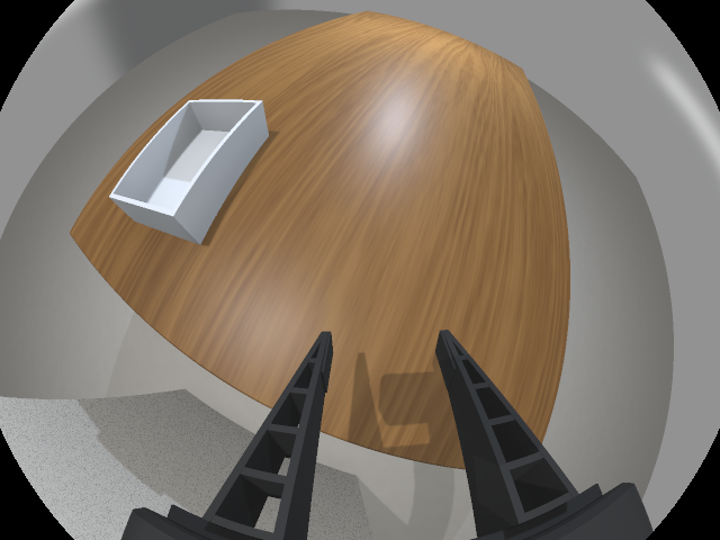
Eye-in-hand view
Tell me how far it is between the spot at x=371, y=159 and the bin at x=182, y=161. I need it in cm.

24.4 centimeters

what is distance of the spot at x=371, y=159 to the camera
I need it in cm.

26.6 centimeters

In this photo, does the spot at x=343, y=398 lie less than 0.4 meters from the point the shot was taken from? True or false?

true

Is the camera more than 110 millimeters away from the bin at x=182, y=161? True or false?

true

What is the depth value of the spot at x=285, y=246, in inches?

8.5 inches

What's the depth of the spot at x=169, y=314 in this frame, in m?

0.179 meters

